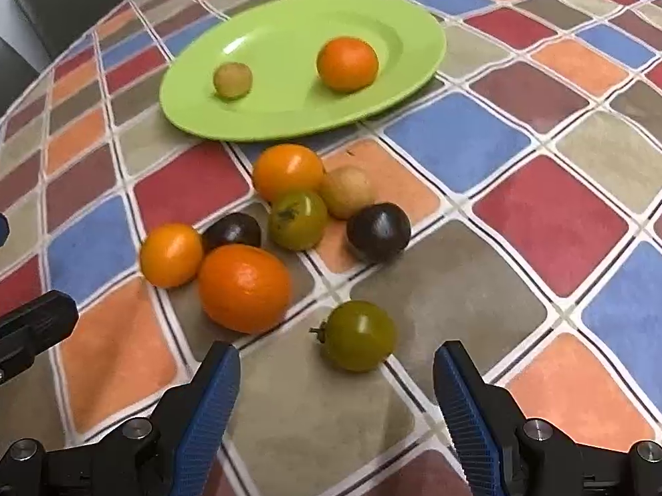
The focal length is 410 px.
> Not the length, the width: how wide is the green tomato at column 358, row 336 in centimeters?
around 3 cm
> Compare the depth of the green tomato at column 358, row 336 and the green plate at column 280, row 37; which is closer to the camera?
the green tomato
